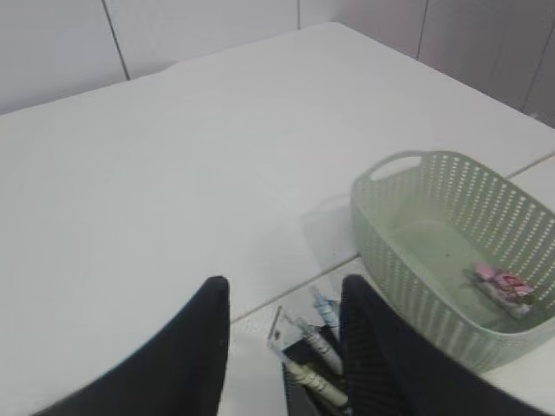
Prompt: between the spot at (234, 166) and the spot at (81, 124) which is further from camera
[a] the spot at (234, 166) [b] the spot at (81, 124)
Response: [b] the spot at (81, 124)

Prompt: Camera-to-spot at (373, 253) range?
[a] 83.5cm [b] 21.1cm [c] 42.0cm
Response: [c] 42.0cm

Prompt: depth of the spot at (439, 68) relative to the spot at (479, 199), how much more
[a] 82.9cm [b] 56.0cm [c] 122.6cm [d] 181.4cm
Response: [a] 82.9cm

Prompt: what is distance of the spot at (62, 177) to the camera
[a] 19.3cm [b] 61.0cm [c] 10.9cm [d] 34.3cm
Response: [b] 61.0cm

